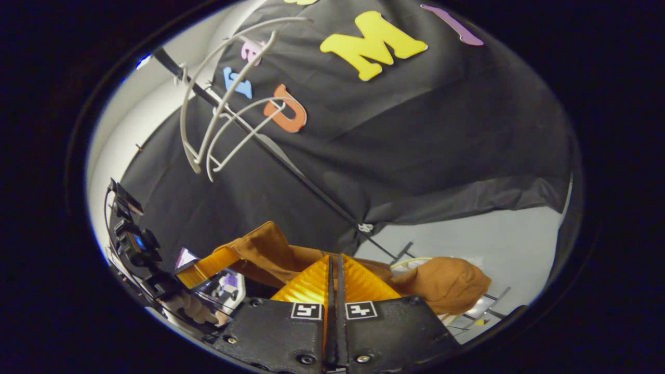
**Question:** Find which of the point at (318, 160) and the point at (404, 111) lies farther from the camera.
**Answer:** point at (318, 160)

**Question:** Find which of the point at (320, 305) and the point at (336, 216) lies farther from the camera.
**Answer:** point at (336, 216)

**Question:** Find which of the point at (470, 143) and the point at (436, 206) lies farther from the camera.
**Answer:** point at (436, 206)

**Question:** Tell me the distance from the viewpoint to the point at (241, 217). I need it in centimetres. Just the number.
**Answer:** 110.7

**Question:** Give the 3D distance separating the point at (336, 216) and the point at (436, 206). I need it in centimetres. Just the number.
**Answer:** 63.7

**Question:** distance the point at (404, 111) and the point at (241, 217)
I need it in centimetres. Just the number.
**Answer:** 126.7

